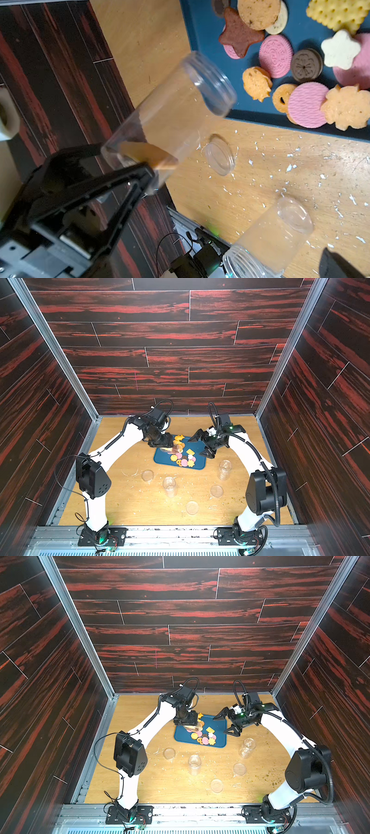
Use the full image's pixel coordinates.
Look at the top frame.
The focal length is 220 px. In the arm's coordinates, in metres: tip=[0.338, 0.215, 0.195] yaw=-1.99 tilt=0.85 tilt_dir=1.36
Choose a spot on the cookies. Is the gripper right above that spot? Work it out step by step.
Cookies: pixel (302, 59)
Going straight down, the gripper lands at: (366, 121)
Gap right in the picture ≈ -0.070 m
Gap up in the picture ≈ 0.034 m
Picture right, in the arm's axes = (cos(yaw), sin(yaw)) = (cos(-1.99), sin(-1.99)) = (-0.407, -0.913)
Picture up, in the arm's axes = (-sin(yaw), cos(yaw)) = (0.913, -0.407)
Move = gap right × picture right + gap up × picture up = -0.070 × (-0.407, -0.913) + 0.034 × (0.913, -0.407) = (0.060, 0.050) m
New position = tip + move = (0.338, 0.215) + (0.060, 0.050) = (0.398, 0.265) m
Distance to move = √(0.060² + 0.050²) = 0.078 m
Lined up (within 0.02 m)? 0.078 ≥ 0.02, so no
